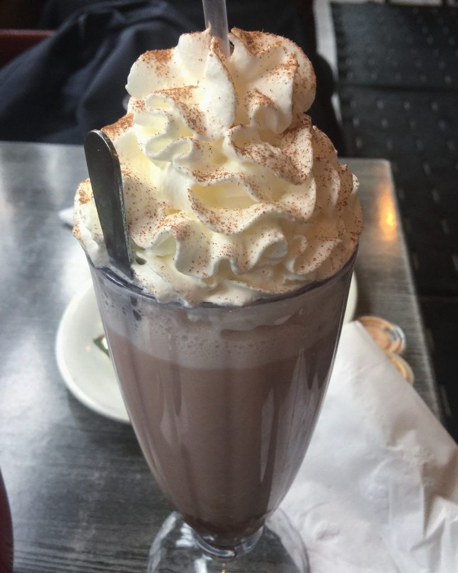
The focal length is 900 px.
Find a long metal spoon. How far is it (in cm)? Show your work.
Pixel: (109, 198)
Opposite edges: (95, 129), (127, 276)
Size in pixels = sqrt((127 - 95)^2 + (276 - 129)^2) = 150 px
True size: about 4.6 cm
Distance from the camera = focal length * true size / size in pixels = 900 * 4.6 / 150 = 27.6 cm
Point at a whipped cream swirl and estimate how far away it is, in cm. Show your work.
Pixel: (227, 174)
Opposite edges: (199, 32), (250, 301)
Size in pixels = sqrt((250 - 199)^2 + (301 - 32)^2) = 274 px
True size: about 9.0 cm
Distance from the camera = focal length * true size / size in pixels = 900 * 9.0 / 274 = 29.6 cm
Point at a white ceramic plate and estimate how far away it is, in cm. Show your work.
Pixel: (94, 361)
Opposite edges: (57, 364), (355, 304)
Size in pixels = sqrt((355 - 57)^2 + (364 - 304)^2) = 304 px
True size: about 16.0 cm
Distance from the camera = focal length * true size / size in pixels = 900 * 16.0 / 304 = 47.4 cm
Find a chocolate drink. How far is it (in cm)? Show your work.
Pixel: (222, 396)
Opposite edges: (220, 306), (225, 545)
Size in pixels = sqrt((225 - 220)^2 + (545 - 306)^2) = 239 px
True size: about 8.4 cm
Distance from the camera = focal length * true size / size in pixels = 900 * 8.4 / 239 = 31.6 cm
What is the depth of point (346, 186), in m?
0.312
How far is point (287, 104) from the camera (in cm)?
31.0
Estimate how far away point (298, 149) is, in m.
0.306
